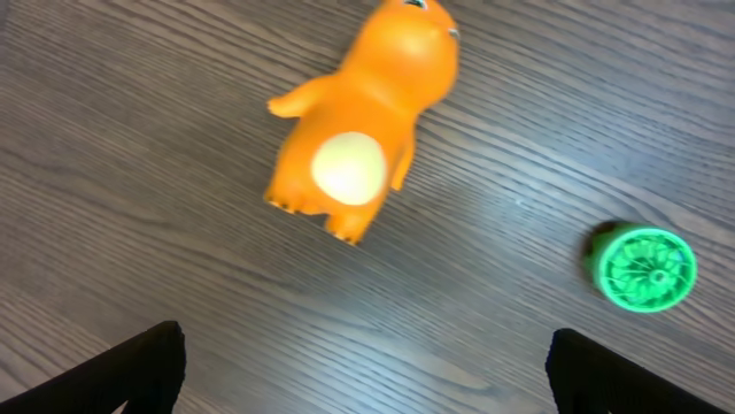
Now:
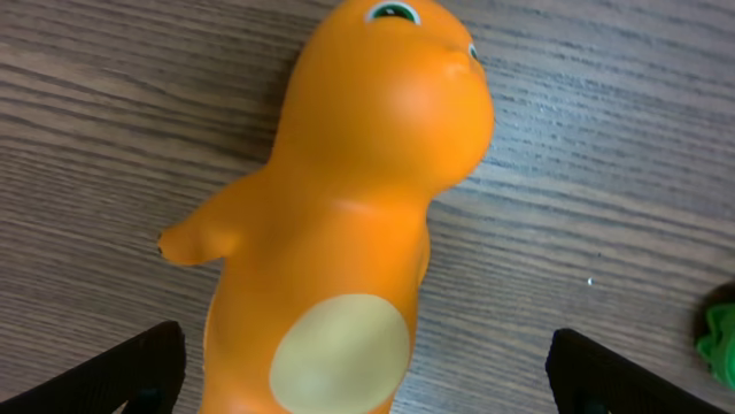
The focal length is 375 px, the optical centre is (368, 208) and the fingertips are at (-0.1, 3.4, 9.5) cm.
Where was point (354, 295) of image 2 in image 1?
[363, 134]
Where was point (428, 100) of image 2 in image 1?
[422, 44]
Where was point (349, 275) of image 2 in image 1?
[364, 125]
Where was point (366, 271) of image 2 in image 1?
[373, 127]
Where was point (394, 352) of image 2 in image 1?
[377, 174]
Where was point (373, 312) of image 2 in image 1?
[372, 146]
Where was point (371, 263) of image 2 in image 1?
[377, 124]
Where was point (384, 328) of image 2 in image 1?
[375, 157]
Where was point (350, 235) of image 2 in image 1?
[370, 107]
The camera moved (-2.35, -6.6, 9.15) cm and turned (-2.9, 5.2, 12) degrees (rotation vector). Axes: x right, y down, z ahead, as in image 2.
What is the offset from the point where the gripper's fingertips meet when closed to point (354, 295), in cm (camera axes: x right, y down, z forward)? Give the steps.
Same point in image 1: (363, 134)
Lens distortion: small
Without the rotation = (363, 134) rotated by (2.9, -5.2, -12) degrees = (311, 120)
Shift in y = 120 - 295 = -175 px
Pixels from centre = 120 - 208 = -88 px
Depth = (focal length * move down - pixels from centre * move ahead) / shift = (375 * (-6.6) - (-88) * 9.15) / (-175) = (-2475 - (-805.2)) / (-175) = -1669.8 / (-175) = 9.5 cm
Right of the camera = (x - centre x) * depth / focal length = (354 - 368) * 9.5 / 375 = -0.4 cm
Down from the camera = (y - centre y) * depth / focal length = (295 - 208) * 9.5 / 375 = 2.2 cm
Offset = (right, down, depth) - fingertips = (-0.4, 2.2, 9.5) - (-0.1, 3.4, 9.5) = (-0.3, -1.2, 0.0) cm
If I closed now, would that point be between the fingertips? maybe
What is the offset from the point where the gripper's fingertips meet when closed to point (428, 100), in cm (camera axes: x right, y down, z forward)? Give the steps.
Same point in image 1: (422, 44)
Lens distortion: small
Without the rotation = (422, 44) rotated by (2.9, -5.2, -12) degrees = (351, 18)
Shift in y = 18 - 100 = -82 px
Pixels from centre = 18 - 208 = -190 px
Depth = (focal length * move down - pixels from centre * move ahead) / shift = (375 * (-6.6) - (-190) * 9.15) / (-82) = (-2475 - (-1738.5)) / (-82) = -736.5 / (-82) = 9.0 cm
Right of the camera = (x - centre x) * depth / focal length = (428 - 368) * 9.0 / 375 = 1.4 cm
Down from the camera = (y - centre y) * depth / focal length = (100 - 208) * 9.0 / 375 = -2.6 cm
Offset = (right, down, depth) - fingertips = (1.4, -2.6, 9.0) - (-0.1, 3.4, 9.5) = (1.5, -6.0, -0.5) cm
If I closed now, would that point be between the fingertips? no
